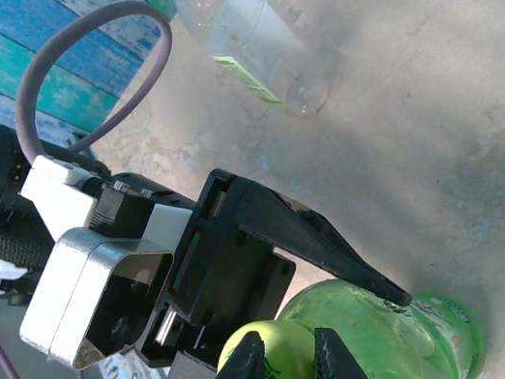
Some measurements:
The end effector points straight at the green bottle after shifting 5.1 cm to the right and 4.2 cm down.
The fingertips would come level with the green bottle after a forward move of 4.0 cm.
